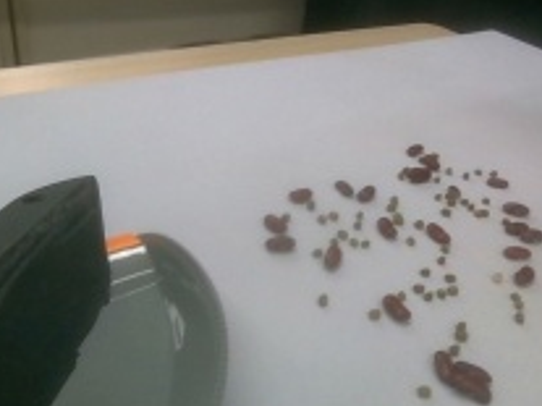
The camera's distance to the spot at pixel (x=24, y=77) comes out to 482 mm.
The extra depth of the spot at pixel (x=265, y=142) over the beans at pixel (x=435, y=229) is 71 mm.
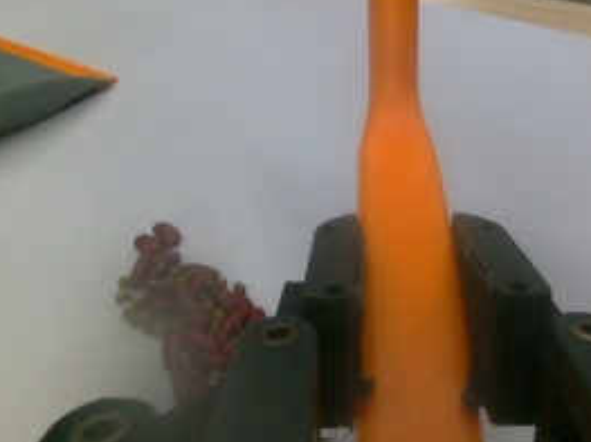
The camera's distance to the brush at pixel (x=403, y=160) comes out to 100 mm.
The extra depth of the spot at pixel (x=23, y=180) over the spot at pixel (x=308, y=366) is 192 mm.
